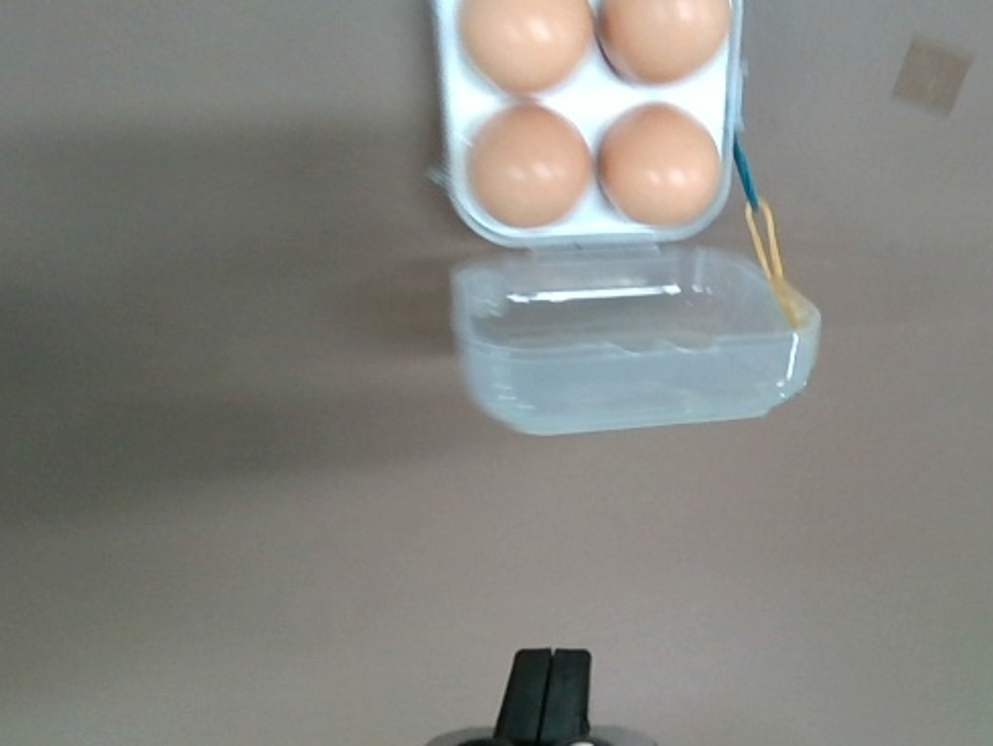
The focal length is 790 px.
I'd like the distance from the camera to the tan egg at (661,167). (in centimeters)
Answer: 26.0 cm
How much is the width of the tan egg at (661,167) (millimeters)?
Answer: 40 mm
